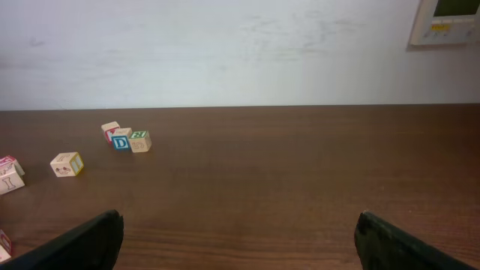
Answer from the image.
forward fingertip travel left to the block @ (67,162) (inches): 10.3
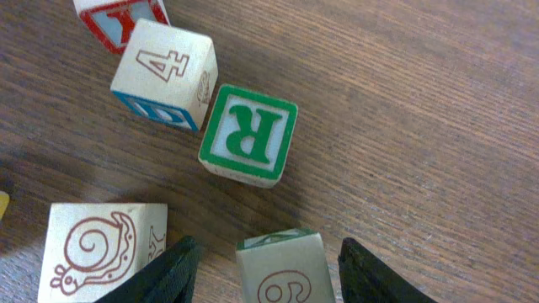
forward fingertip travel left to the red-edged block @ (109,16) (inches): 2.0
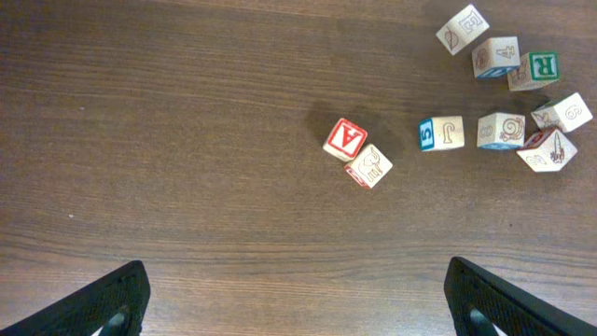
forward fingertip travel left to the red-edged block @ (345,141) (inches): 7.8
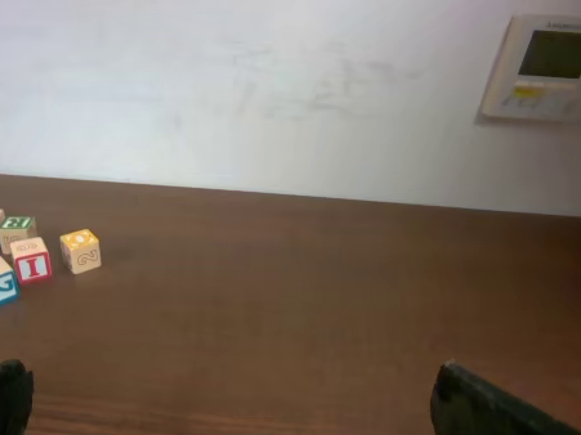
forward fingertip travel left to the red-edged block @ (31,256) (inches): 10.7
